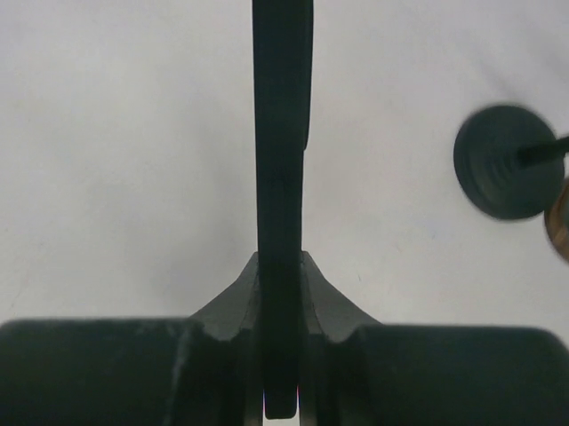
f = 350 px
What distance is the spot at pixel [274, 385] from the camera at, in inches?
4.6 inches
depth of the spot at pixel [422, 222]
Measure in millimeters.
304 millimeters
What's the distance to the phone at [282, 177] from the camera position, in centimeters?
9.2 centimeters
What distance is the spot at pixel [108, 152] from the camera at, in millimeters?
253 millimeters
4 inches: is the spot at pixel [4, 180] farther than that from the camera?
Yes
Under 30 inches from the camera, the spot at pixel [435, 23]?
Yes
